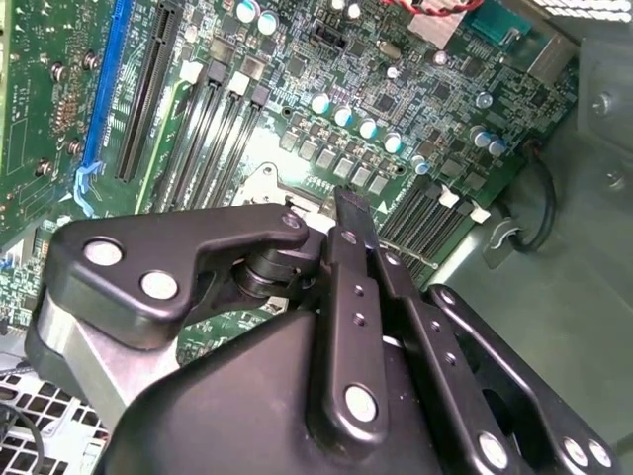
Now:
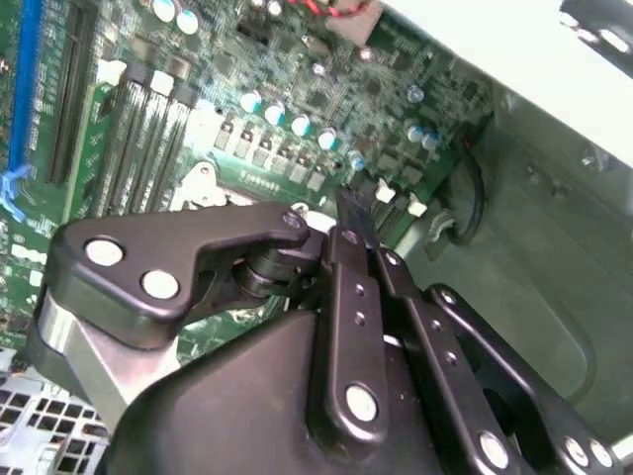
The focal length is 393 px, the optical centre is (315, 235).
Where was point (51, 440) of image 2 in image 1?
[94, 436]
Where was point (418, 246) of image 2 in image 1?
[476, 253]
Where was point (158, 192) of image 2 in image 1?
[220, 192]
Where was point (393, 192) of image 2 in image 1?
[456, 197]
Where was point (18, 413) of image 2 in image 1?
[64, 406]
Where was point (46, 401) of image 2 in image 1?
hidden
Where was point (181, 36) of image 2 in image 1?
[256, 38]
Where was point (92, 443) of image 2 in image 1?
hidden
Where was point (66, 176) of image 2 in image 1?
[135, 173]
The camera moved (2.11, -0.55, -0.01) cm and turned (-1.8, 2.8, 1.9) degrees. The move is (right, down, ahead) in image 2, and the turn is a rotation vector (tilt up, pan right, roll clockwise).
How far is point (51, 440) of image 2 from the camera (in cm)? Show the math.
Match in image 1: (94, 436)
Lens distortion: small
Corrected for the turn = (94, 436) rotated by (1.8, -2.8, -1.9) degrees = (79, 434)
Parallax in x = 79 - 51 = 28 px
Pixels from centre = 79 - 315 = -236 px
Depth = (focal length × move right - pixels from centre × move ahead) / parallax = (393 × 2.11 - (-236) × (-0.01)) / 28 = (829.23 - 2.36) / 28 = 826.87 / 28 = 29.5 cm
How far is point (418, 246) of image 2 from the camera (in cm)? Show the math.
Match in image 1: (476, 253)
Lens distortion: small
Corrected for the turn = (476, 253) rotated by (1.8, -2.8, -1.9) degrees = (454, 235)
Parallax in x = 454 - 418 = 36 px
Pixels from centre = 454 - 315 = 139 px
Depth = (focal length × move right - pixels from centre × move ahead) / parallax = (393 × 2.11 - 139 × (-0.01)) / 36 = (829.23 - (-1.39)) / 36 = 830.62 / 36 = 23.1 cm
